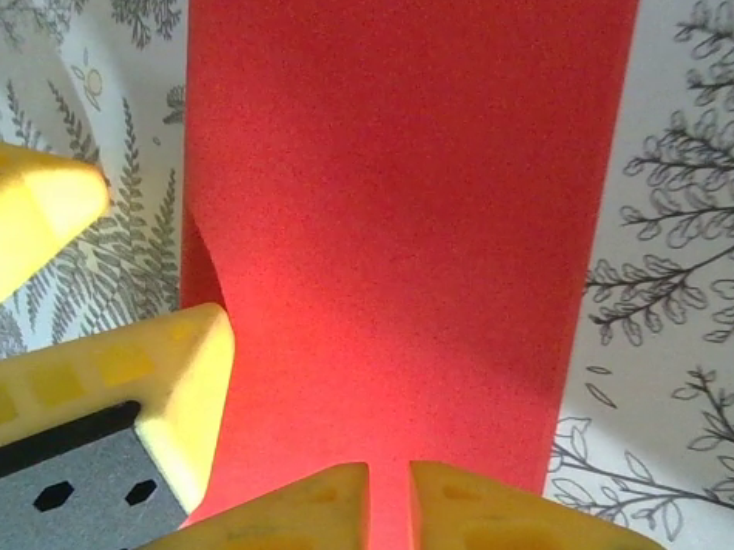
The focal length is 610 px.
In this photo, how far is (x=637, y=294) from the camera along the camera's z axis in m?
0.096

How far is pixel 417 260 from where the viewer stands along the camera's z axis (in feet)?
0.387

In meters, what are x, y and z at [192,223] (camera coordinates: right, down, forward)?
(-0.043, -0.013, 0.150)

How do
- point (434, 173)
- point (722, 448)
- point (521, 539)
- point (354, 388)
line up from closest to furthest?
1. point (521, 539)
2. point (722, 448)
3. point (434, 173)
4. point (354, 388)

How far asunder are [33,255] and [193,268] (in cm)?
6.2

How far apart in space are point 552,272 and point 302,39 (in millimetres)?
69

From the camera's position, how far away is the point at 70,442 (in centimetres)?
9.8

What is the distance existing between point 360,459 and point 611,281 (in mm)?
70

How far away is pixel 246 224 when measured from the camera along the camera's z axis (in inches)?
5.51

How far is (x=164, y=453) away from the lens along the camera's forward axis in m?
0.111

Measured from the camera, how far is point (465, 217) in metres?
0.111

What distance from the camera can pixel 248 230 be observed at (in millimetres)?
140

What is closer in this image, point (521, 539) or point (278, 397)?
point (521, 539)

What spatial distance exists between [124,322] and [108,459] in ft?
0.325

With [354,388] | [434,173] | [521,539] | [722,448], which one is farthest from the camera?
[354,388]

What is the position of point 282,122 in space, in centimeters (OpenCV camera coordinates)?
(-1.8, -3.3, 12.9)

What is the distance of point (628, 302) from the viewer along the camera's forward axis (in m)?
0.097

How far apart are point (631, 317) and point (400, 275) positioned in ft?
0.144

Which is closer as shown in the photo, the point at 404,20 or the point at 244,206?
the point at 404,20

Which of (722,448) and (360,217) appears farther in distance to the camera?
(360,217)

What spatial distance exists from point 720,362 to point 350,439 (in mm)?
78

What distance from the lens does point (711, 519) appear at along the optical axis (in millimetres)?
96

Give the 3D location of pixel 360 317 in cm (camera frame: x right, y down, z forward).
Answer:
(-0.1, 0.9, 12.8)
